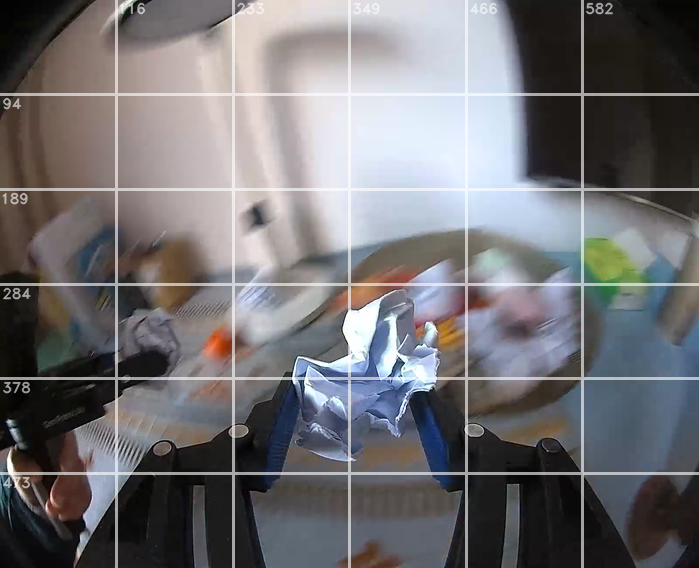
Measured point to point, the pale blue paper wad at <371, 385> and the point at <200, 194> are 44.9 cm apart.
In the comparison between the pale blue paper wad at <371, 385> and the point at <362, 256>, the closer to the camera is the pale blue paper wad at <371, 385>.
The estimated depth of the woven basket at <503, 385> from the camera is 20.3 cm.
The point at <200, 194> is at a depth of 38.3 cm.
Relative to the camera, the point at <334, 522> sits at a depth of 16.5 cm.
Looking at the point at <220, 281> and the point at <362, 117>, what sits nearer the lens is the point at <362, 117>.
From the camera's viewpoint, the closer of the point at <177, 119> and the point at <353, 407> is the point at <353, 407>.
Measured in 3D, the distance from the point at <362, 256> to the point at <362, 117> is 22.3 cm.
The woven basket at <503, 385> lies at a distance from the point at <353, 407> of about 17.5 cm.
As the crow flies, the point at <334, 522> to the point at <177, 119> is 56.6 cm.
